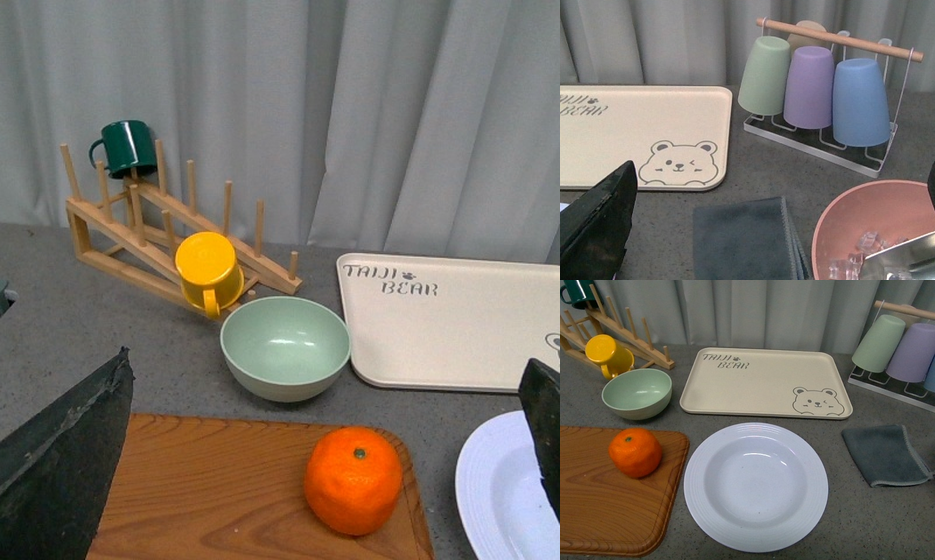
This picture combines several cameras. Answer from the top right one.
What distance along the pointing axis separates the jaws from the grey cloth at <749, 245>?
Approx. 0.187 meters

